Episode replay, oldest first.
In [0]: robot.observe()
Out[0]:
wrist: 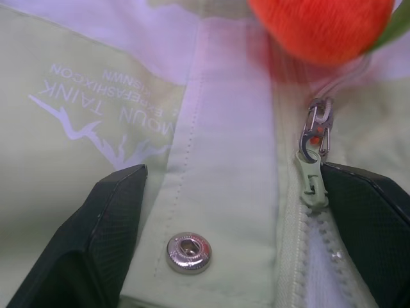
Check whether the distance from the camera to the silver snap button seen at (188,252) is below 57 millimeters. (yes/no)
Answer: No
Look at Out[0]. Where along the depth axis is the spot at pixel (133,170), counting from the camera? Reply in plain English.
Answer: The camera is 89 millimeters from the spot at pixel (133,170).
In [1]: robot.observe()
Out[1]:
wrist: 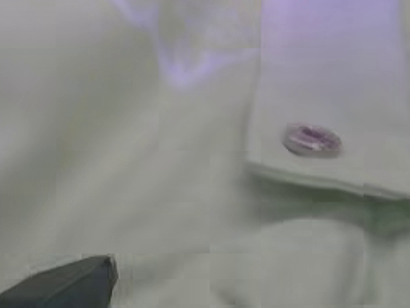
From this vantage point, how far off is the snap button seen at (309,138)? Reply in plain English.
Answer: Estimated at 132 millimeters.
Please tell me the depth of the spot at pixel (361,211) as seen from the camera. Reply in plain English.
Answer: Depth: 122 millimeters.
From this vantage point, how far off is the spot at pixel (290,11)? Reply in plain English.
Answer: Depth: 171 millimeters.
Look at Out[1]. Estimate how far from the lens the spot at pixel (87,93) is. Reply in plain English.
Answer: The spot at pixel (87,93) sits about 135 millimeters away.
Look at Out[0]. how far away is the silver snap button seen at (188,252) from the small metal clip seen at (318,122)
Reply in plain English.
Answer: 78 millimeters
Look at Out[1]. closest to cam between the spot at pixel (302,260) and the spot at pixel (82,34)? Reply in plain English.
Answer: That's the spot at pixel (302,260).
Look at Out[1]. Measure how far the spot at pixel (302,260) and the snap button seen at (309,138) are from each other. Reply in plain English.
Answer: Around 30 millimeters, point to point.
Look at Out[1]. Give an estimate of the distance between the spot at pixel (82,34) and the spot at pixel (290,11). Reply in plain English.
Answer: About 57 millimeters apart.
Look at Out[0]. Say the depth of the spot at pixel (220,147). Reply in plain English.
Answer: 110 millimeters or so.
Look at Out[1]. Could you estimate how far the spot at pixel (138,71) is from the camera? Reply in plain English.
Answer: Close to 145 millimeters.
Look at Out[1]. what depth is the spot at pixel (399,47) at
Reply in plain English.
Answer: The spot at pixel (399,47) sits about 155 millimeters away.
